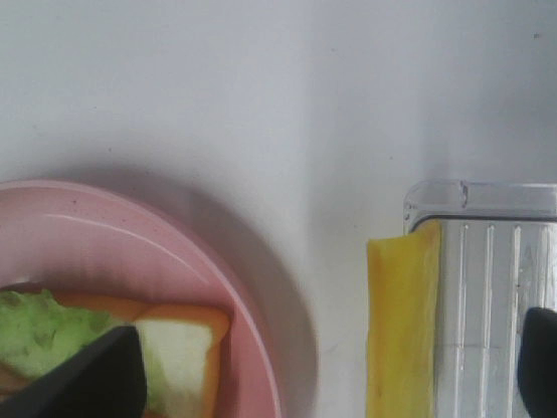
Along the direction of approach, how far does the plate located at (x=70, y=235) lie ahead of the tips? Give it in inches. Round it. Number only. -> 5
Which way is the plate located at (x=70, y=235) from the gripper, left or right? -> left
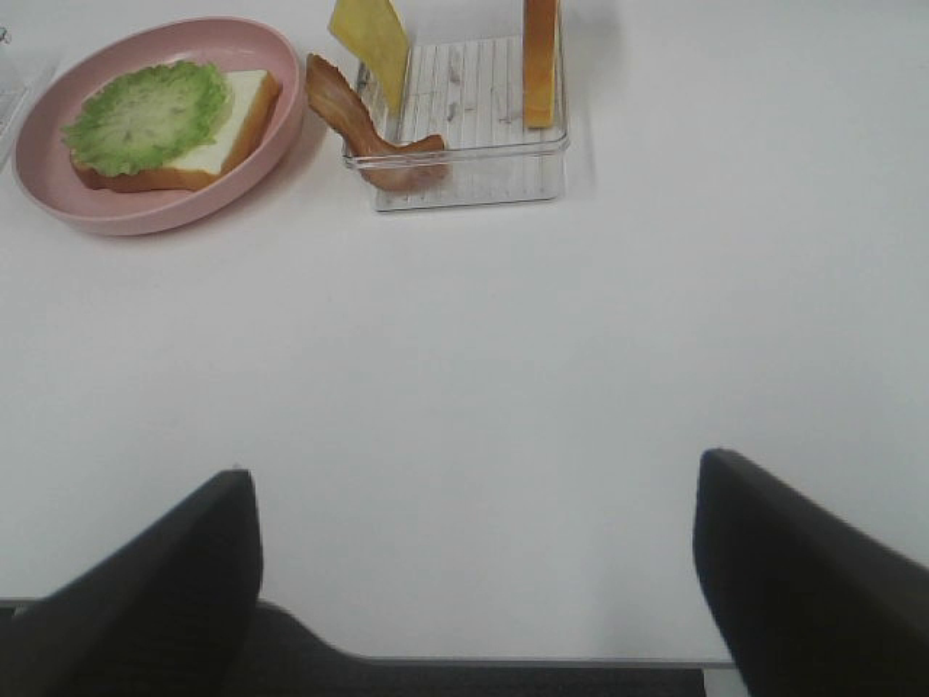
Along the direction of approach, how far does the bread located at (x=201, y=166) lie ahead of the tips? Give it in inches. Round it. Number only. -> 15
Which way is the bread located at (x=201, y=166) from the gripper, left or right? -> left
